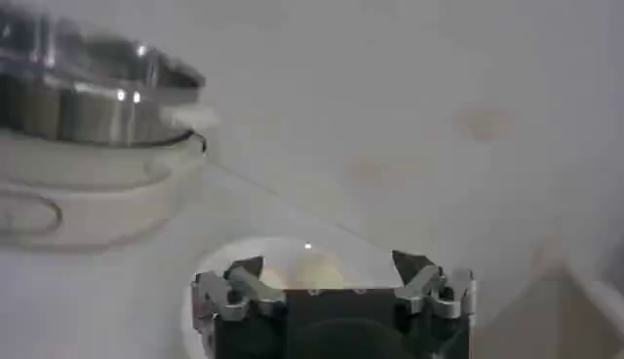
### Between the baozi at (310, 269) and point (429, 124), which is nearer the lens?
the baozi at (310, 269)

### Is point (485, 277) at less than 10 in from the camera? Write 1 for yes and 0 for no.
0

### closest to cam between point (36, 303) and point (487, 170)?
point (36, 303)

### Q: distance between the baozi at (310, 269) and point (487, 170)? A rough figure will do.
16 in

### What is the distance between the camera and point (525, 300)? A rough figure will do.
27 in

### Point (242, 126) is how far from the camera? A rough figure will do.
28 in

